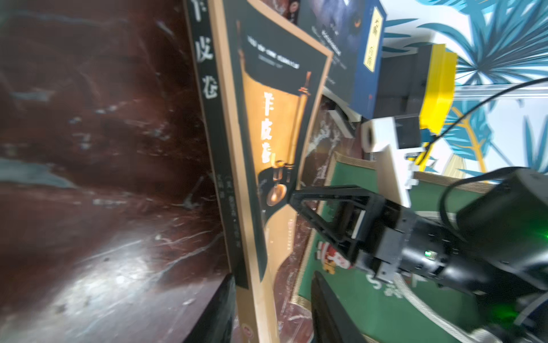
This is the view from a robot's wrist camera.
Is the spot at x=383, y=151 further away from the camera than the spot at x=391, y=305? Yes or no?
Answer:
No.
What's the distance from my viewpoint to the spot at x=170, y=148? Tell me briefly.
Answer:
It's 4.1 inches away.
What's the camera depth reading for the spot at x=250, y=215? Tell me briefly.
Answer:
Close to 5.4 inches.
